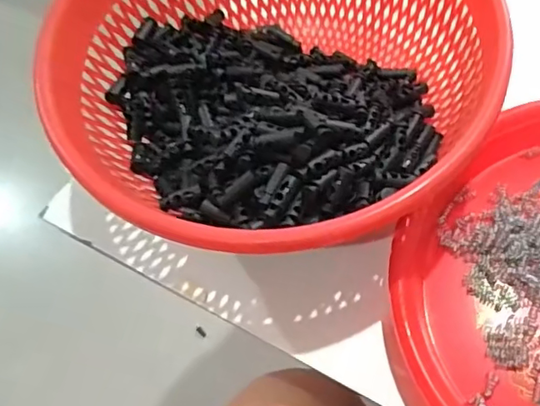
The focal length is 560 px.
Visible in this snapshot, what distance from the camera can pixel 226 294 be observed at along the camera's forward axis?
0.36 metres

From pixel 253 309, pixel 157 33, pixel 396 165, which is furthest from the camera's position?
pixel 157 33

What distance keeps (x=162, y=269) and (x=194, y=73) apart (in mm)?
126

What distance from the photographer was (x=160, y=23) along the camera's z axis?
0.41 metres

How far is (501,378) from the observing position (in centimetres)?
29.2

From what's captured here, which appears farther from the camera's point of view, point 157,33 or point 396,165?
point 157,33

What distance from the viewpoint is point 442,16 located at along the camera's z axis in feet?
1.20

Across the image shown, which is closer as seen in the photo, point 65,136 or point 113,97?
point 65,136

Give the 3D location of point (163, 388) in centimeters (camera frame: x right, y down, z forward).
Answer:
(-14.7, 27.0, 83.8)

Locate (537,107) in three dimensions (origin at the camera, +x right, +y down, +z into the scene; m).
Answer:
(0.181, -0.066, 0.357)

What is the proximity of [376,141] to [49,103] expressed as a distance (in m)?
0.17

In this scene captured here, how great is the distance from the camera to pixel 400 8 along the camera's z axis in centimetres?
39.7

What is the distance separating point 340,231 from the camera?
267 mm

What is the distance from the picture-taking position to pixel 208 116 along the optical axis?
14.79 inches

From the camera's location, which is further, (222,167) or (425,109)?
(425,109)

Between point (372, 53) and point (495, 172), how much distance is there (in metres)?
0.13

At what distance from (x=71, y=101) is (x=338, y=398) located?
0.869ft

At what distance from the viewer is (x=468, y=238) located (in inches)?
13.19

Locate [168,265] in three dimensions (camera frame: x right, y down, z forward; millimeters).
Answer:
(-62, 41, 380)

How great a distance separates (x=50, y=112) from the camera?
327 mm

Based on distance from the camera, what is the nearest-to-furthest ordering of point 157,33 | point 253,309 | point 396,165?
point 396,165
point 253,309
point 157,33

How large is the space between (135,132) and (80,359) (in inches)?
20.99

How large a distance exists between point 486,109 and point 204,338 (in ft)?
2.26
